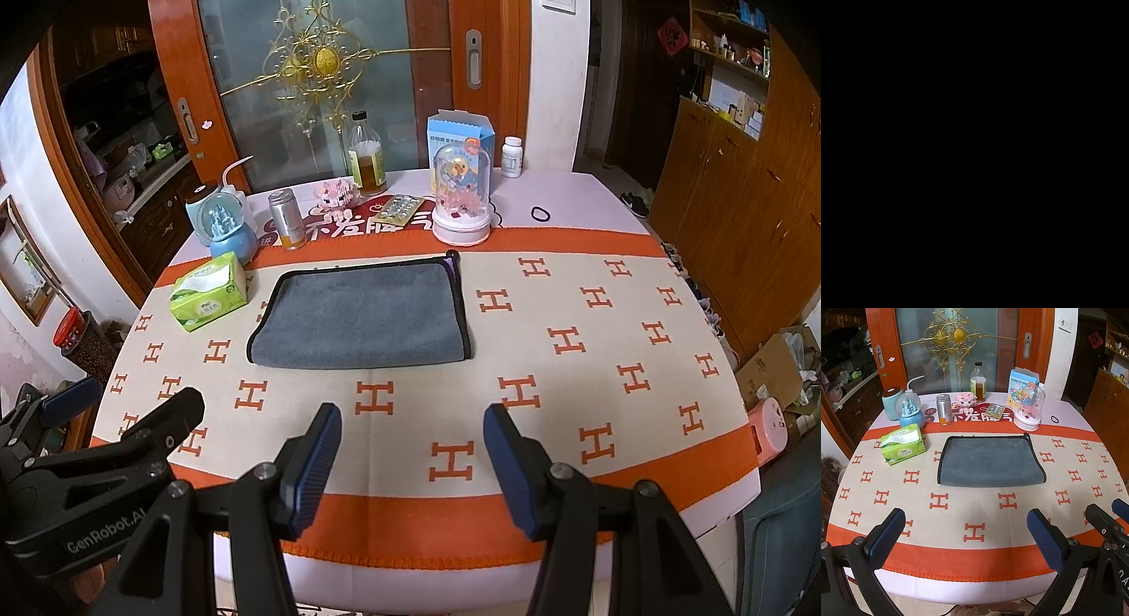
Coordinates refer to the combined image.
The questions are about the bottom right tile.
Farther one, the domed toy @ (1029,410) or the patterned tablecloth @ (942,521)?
the domed toy
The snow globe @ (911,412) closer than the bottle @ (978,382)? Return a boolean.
true
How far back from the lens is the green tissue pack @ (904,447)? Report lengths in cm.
about 39.1cm
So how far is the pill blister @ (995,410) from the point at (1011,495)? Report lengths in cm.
about 39.4cm
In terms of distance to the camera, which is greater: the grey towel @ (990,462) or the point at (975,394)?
the point at (975,394)
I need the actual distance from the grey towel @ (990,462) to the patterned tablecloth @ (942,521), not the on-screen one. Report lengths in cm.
about 20.9cm
